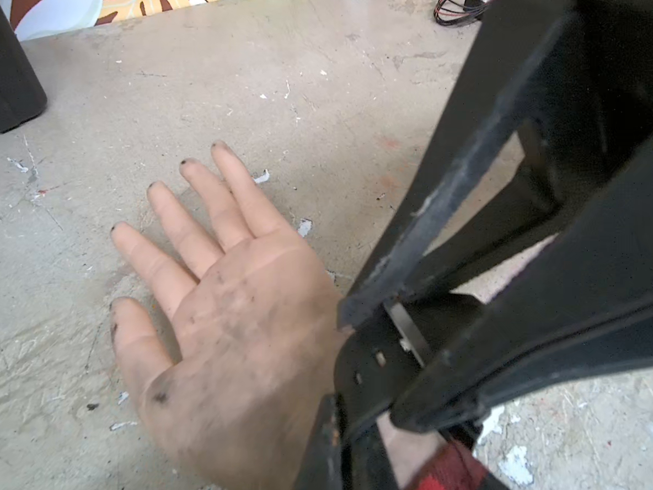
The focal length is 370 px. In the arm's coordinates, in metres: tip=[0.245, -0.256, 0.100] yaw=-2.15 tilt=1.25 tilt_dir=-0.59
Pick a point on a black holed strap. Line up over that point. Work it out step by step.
Black holed strap: pixel (372, 363)
Going straight down, the gripper lands at: (348, 416)
Error right in the picture ≈ 0.005 m
Error up in the picture ≈ 0.007 m
Picture right, in the arm's axes = (cos(yaw), sin(yaw)) = (cos(-2.15), sin(-2.15)) = (-0.547, -0.837)
Picture up, in the arm's axes = (-sin(yaw), cos(yaw)) = (0.837, -0.547)
Move = error right × picture right + error up × picture up = 0.005 × (-0.547, -0.837) + 0.007 × (0.837, -0.547) = (0.003, -0.008) m
New position = tip + move = (0.245, -0.256) + (0.003, -0.008) = (0.248, -0.264) m
Distance to move = √(0.003² + (-0.008)²) = 0.009 m
Already lined up (within 0.02 m)? 0.009 < 0.02, so yes
